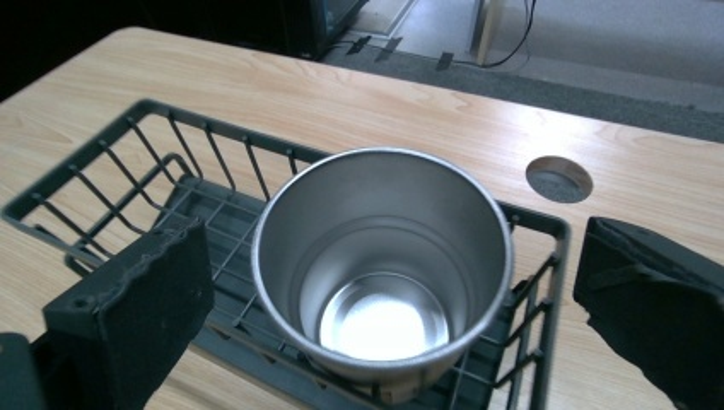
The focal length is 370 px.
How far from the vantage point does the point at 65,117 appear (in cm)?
37.8

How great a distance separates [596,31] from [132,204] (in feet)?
6.459

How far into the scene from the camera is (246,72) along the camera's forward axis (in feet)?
1.341

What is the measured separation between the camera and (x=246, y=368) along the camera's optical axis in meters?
0.202

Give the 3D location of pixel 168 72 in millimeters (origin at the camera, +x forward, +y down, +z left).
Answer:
(419, -150, 219)

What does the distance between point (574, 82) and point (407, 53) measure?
0.689m

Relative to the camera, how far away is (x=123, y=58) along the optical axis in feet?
1.455

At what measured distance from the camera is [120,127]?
0.203 meters

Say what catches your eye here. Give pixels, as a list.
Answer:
- steel cup (381, 272)
- dark wire basket (103, 180)

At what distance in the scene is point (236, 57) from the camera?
42.9 cm

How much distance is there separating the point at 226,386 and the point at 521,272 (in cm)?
19.6

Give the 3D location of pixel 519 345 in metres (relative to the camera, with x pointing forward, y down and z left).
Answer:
(0.161, 0.062, -0.069)

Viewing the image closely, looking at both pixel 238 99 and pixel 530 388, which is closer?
pixel 530 388

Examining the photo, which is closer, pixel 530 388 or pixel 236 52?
pixel 530 388

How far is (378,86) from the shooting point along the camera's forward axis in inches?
15.01

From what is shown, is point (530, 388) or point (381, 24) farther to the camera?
point (381, 24)

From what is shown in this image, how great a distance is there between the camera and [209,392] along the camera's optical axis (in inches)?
8.26

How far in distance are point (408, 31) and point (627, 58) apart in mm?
926
